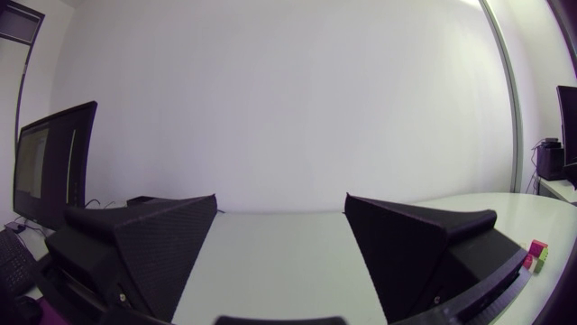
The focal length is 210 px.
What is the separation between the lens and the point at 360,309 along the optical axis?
0.783ft

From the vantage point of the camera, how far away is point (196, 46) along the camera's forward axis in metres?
0.790

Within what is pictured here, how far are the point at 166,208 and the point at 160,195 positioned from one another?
0.952 metres

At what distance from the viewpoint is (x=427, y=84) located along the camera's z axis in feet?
2.361

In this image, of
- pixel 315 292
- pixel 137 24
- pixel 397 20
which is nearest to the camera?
pixel 315 292

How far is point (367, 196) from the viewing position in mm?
759

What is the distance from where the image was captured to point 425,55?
0.714m

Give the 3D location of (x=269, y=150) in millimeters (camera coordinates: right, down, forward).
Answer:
(-38, 13, 789)

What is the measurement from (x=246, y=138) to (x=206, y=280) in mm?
548

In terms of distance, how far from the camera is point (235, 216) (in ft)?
2.531

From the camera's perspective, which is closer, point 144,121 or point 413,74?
point 413,74

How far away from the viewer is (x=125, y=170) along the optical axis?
846 millimetres

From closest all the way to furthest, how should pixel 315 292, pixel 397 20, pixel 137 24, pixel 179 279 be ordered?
pixel 179 279
pixel 315 292
pixel 397 20
pixel 137 24

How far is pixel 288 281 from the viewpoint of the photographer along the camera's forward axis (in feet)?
1.148

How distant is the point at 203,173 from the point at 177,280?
803 millimetres

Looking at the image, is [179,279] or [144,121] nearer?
[179,279]

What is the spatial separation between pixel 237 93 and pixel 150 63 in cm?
51.7

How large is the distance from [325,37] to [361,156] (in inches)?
20.03

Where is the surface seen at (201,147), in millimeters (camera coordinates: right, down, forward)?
(-321, 3, 809)

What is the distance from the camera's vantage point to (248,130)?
791mm

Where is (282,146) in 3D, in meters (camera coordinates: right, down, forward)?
(0.014, -0.001, 0.784)

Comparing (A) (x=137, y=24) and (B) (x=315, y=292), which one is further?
(A) (x=137, y=24)

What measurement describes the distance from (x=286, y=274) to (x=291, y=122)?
1.787ft
